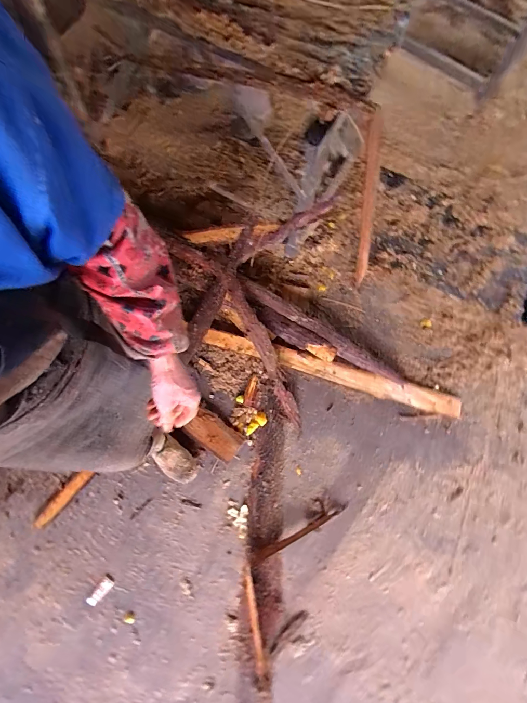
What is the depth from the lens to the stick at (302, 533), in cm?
119.2
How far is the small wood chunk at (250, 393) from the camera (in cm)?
134.0
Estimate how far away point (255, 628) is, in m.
1.125
